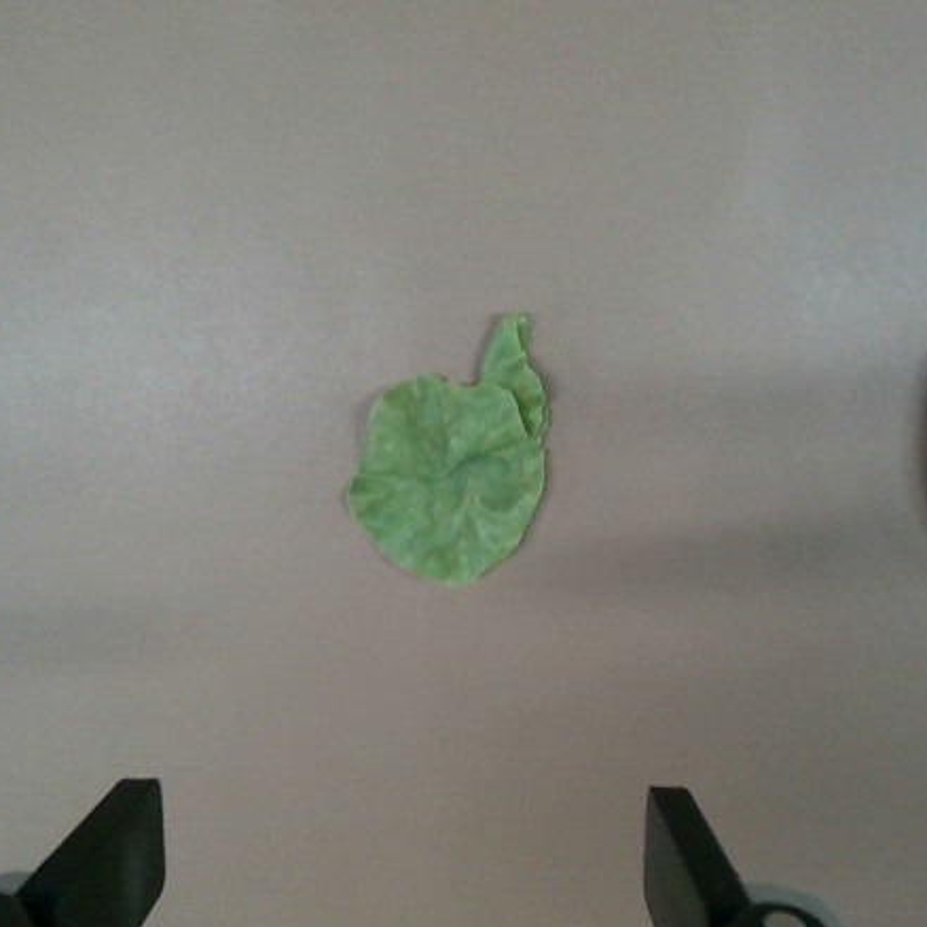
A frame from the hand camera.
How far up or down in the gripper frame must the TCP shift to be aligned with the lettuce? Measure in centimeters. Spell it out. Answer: Up six centimetres.
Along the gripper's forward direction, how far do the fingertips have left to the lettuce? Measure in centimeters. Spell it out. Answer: Twenty-nine centimetres.
